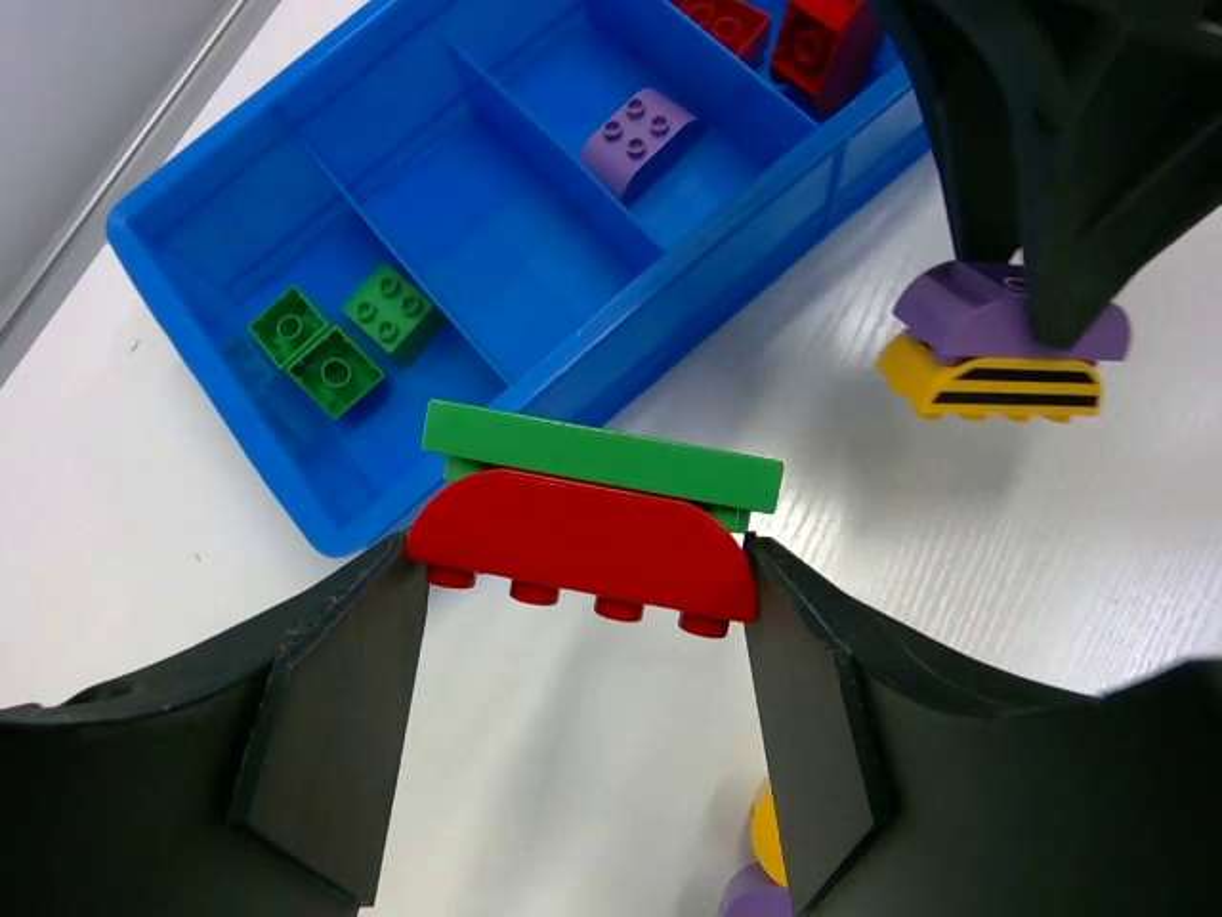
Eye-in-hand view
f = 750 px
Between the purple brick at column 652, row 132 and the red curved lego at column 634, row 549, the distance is 28.4 centimetres.
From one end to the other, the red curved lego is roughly 5.9 centimetres.
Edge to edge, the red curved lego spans 1.9 centimetres.
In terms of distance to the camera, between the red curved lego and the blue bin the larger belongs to the blue bin.
